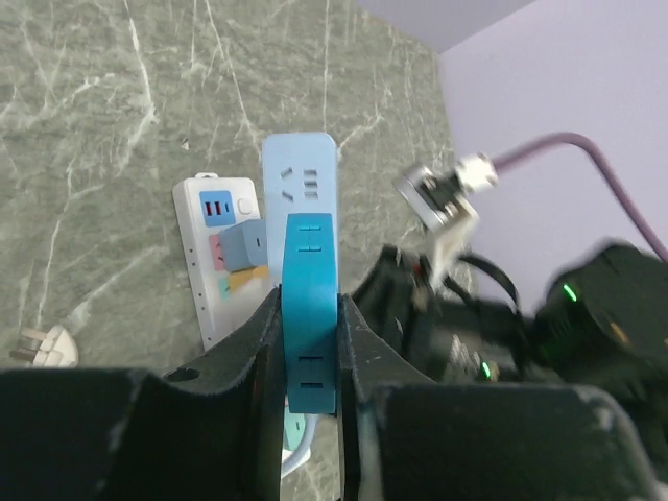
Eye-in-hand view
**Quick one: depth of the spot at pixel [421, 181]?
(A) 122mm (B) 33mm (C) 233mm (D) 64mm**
C

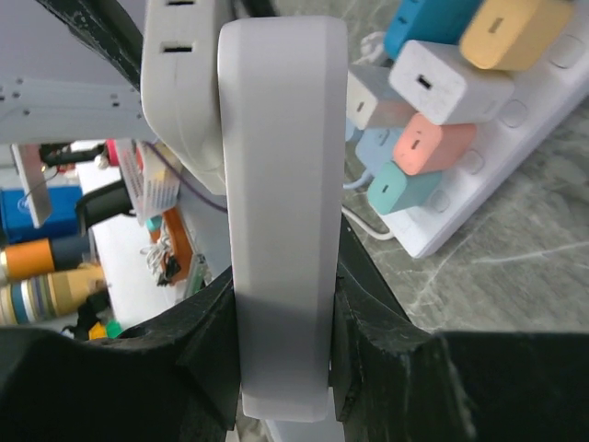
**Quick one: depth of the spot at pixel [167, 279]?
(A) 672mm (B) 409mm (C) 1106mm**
C

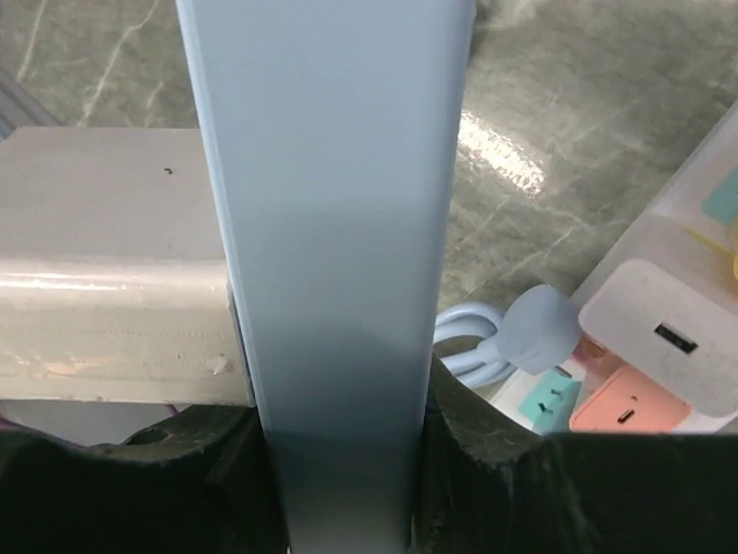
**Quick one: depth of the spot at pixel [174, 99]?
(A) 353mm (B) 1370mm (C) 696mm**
A

